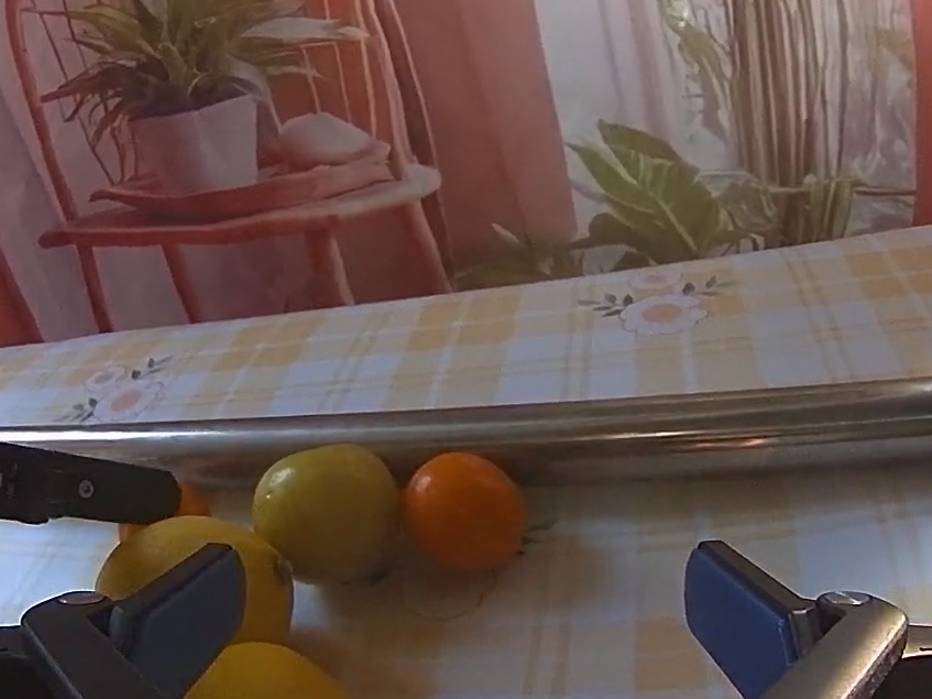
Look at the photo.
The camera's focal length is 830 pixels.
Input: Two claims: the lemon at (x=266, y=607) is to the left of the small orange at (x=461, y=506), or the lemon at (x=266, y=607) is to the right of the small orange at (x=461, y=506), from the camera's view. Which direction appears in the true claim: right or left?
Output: left
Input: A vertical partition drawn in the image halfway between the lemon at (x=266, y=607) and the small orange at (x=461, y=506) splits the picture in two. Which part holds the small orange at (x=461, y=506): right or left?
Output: right
